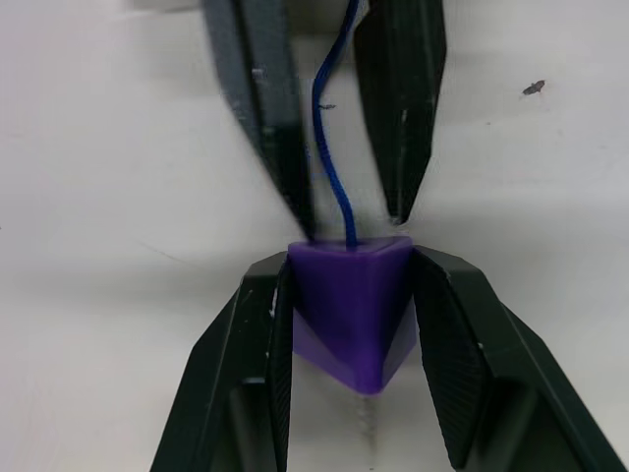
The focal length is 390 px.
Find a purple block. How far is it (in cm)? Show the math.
Position in the image: (355, 326)
Endpoints: (350, 249), (358, 392)
Apparent size = √((358 - 350)² + (392 - 249)²) = 143 px
Actual size ≈ 3.1 cm
Distance from the camera = focal length × actual size / apparent size = 390 × 3.1 / 143 = 8.5 cm
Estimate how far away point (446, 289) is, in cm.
7.3
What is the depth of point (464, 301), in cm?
6.8
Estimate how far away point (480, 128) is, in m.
0.110
